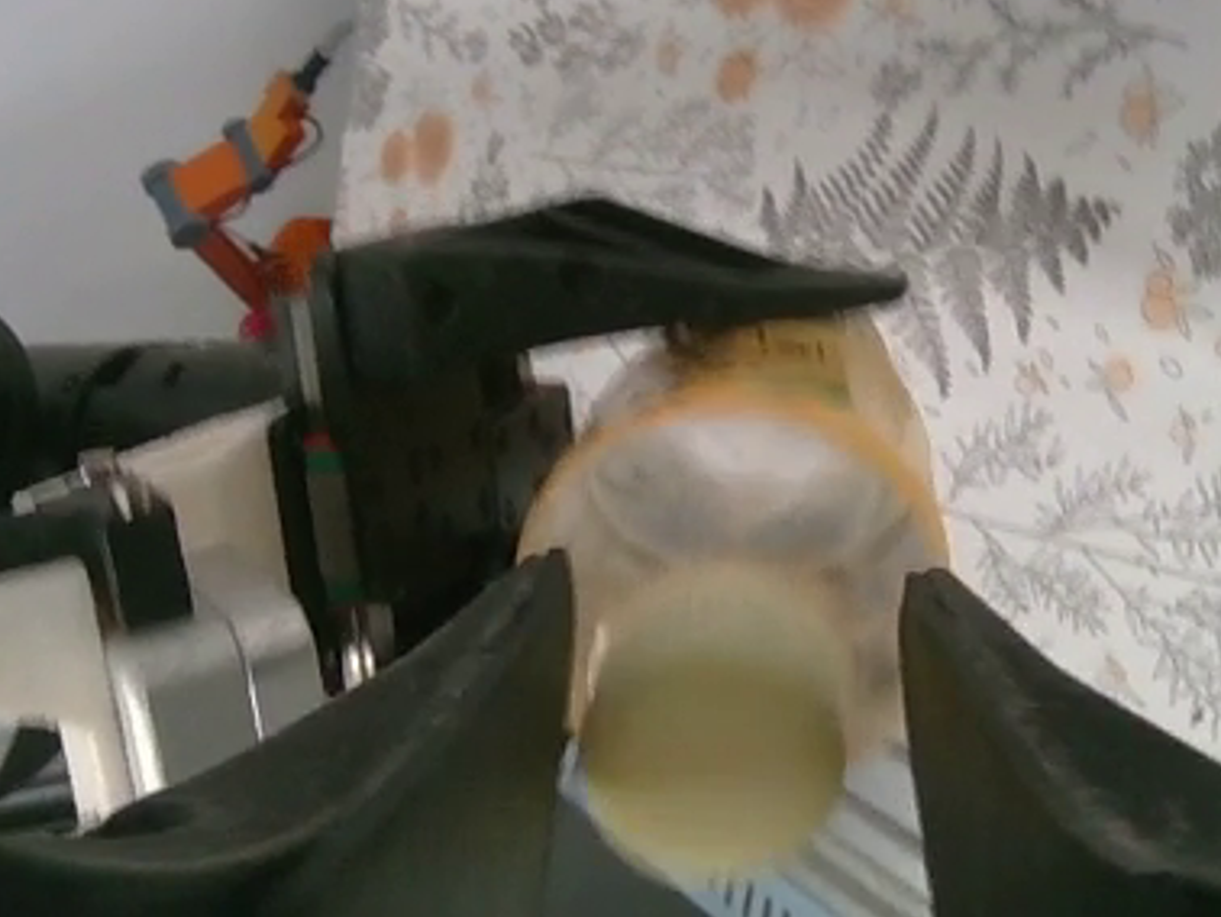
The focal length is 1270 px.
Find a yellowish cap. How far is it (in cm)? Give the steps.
Location: (725, 669)
Edges: (697, 878), (733, 563)
Span in pixels = sqrt((733 - 697)**2 + (878 - 563)**2) = 317 px
Actual span ~ 3.5 cm
Depth = focal length * actual span / span in pixels = 1270 * 3.5 / 317 = 14.0 cm
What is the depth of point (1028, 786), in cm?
8.3
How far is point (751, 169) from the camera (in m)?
0.512
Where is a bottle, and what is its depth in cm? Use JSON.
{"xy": [738, 508], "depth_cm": 16.6}
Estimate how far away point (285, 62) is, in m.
0.789
